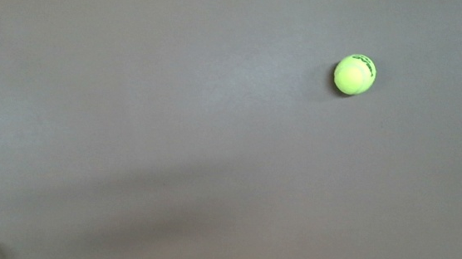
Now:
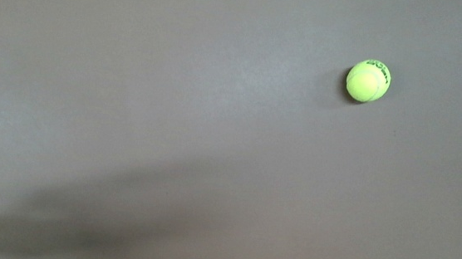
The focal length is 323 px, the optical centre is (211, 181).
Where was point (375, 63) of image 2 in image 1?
[361, 57]
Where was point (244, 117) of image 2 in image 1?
[237, 111]
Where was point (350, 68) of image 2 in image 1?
[337, 62]
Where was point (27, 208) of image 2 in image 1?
[31, 200]
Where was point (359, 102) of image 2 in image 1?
[346, 95]
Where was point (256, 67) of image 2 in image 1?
[248, 63]
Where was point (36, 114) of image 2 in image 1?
[38, 109]
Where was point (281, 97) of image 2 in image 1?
[272, 91]
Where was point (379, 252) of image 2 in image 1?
[368, 240]
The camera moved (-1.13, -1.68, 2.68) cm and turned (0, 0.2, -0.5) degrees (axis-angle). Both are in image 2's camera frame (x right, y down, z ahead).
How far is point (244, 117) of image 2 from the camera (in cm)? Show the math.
In image 1: (237, 111)
Lens distortion: small
Corrected for the turn = (237, 111) rotated by (0, -0.2, 0.5) degrees = (236, 111)
Parallax in x = 236 - 244 = -8 px, too small to triangulate
Depth ~ 58.1 cm
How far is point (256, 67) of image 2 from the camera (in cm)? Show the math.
In image 1: (248, 63)
Lens distortion: small
Corrected for the turn = (248, 63) rotated by (0, -0.2, 0.5) degrees = (248, 63)
Parallax in x = 248 - 256 = -8 px, too small to triangulate
Depth ~ 56.3 cm
